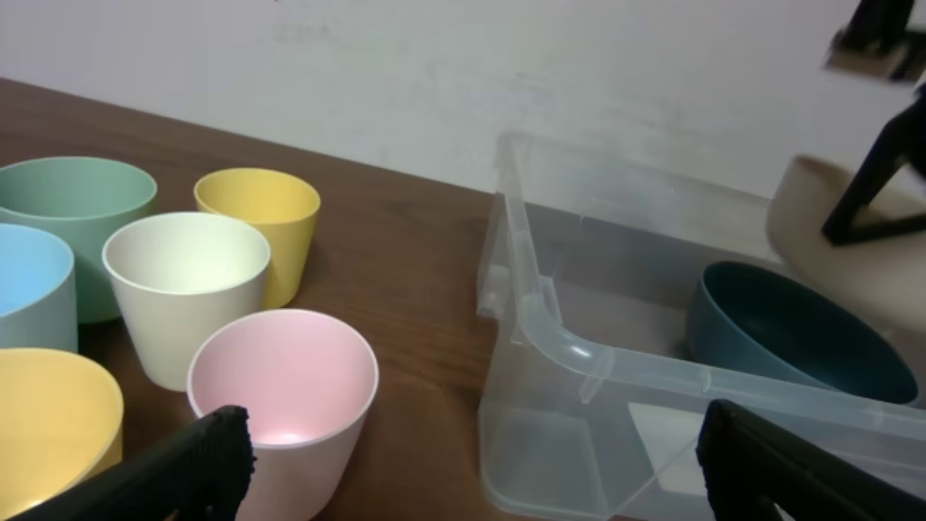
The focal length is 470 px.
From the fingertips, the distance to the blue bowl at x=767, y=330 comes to 42.9 cm.
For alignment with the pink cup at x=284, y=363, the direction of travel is left.
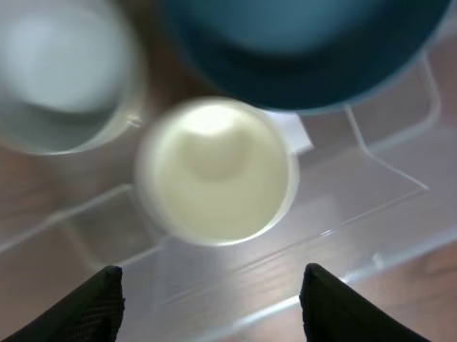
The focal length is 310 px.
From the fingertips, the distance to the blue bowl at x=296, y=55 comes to 19.7 cm.
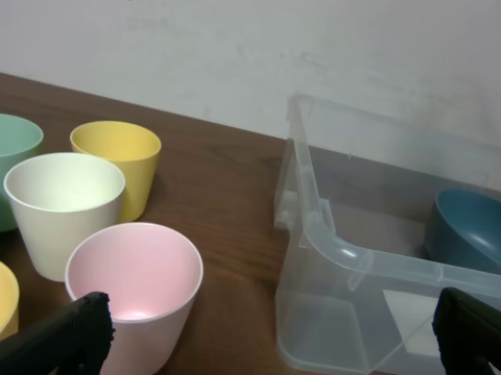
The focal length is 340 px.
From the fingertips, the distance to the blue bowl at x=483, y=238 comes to 43.8 cm.
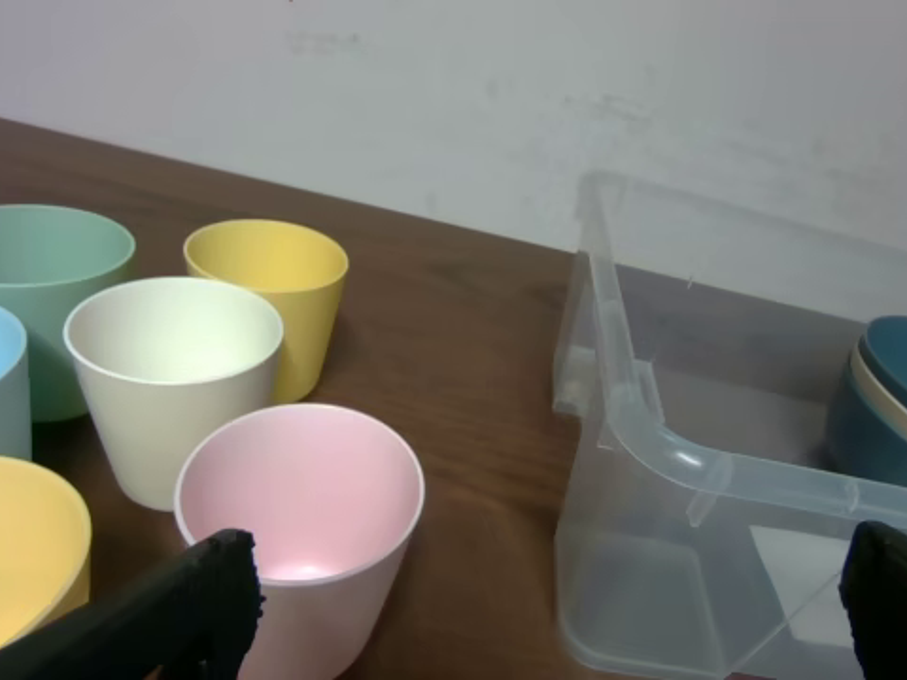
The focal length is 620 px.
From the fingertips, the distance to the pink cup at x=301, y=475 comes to 17.0 cm.
